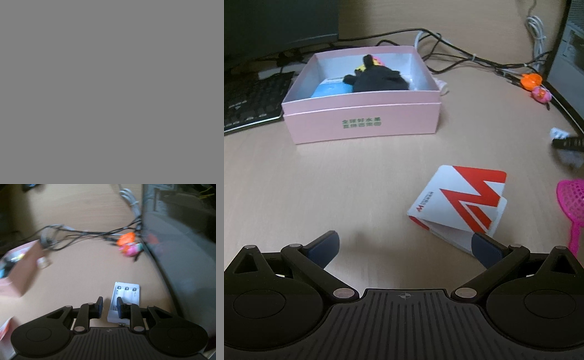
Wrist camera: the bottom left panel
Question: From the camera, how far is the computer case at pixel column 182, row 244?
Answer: 0.114 m

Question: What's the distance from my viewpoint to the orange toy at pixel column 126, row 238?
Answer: 0.299 m

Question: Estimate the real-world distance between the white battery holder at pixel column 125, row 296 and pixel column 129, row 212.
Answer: 0.326 m

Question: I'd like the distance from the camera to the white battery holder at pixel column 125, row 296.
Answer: 0.154 m

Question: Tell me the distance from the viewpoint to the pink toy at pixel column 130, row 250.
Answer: 0.255 m

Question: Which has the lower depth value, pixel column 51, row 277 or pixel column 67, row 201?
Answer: pixel column 51, row 277

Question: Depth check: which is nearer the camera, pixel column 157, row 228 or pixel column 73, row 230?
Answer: pixel column 157, row 228

